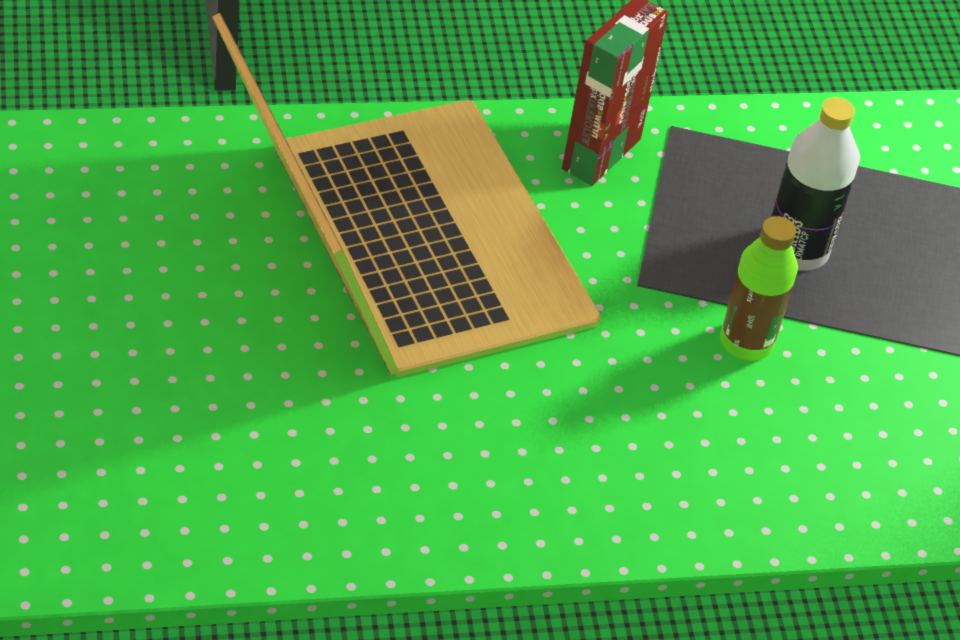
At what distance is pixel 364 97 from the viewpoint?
363.8 centimetres

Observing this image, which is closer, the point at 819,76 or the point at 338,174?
the point at 338,174

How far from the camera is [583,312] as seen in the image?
2245 mm

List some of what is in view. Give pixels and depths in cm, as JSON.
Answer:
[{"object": "box", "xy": [614, 89], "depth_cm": 228.5}]

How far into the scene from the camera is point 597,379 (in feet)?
7.24

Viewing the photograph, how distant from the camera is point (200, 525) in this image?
6.723ft

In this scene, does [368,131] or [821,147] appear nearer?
[821,147]

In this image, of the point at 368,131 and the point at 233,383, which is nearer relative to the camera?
the point at 233,383

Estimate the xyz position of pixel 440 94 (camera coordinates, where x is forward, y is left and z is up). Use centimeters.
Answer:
(366.1, 6.0, 34.3)

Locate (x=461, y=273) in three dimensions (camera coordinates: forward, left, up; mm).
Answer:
(2260, 17, 44)

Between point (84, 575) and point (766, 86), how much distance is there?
2001mm

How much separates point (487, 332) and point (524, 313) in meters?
0.04

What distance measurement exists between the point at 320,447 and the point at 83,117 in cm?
46.7

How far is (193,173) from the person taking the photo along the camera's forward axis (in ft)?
7.64

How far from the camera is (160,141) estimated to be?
92.63 inches

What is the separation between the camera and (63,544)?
2021mm

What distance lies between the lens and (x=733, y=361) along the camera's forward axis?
7.352ft

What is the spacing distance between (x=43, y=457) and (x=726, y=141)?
0.78 m
